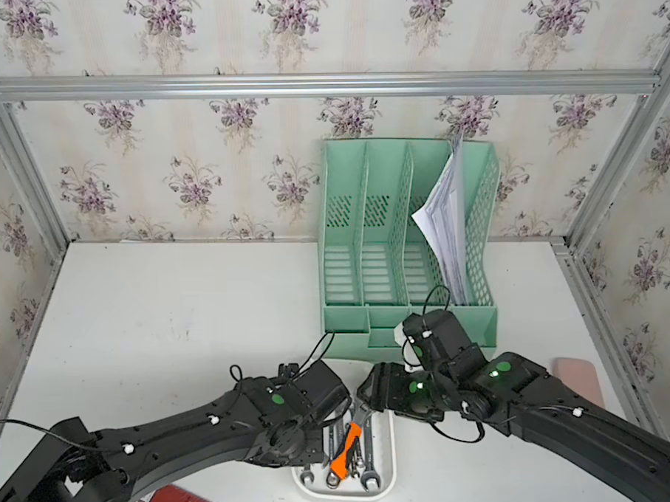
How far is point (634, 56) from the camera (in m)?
0.960
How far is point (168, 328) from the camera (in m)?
1.085
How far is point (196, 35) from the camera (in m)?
0.928
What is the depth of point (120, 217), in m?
1.213
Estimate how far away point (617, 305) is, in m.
1.144
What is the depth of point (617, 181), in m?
1.119
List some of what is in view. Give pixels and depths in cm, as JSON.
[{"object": "white paper sheets", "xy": [440, 213], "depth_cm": 90.9}, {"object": "aluminium frame horizontal bar", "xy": [88, 80], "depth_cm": 97.4}]
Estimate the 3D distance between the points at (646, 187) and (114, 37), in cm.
102.0
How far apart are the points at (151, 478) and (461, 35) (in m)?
0.866
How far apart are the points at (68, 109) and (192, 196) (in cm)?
29.3
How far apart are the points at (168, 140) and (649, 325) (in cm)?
101.1
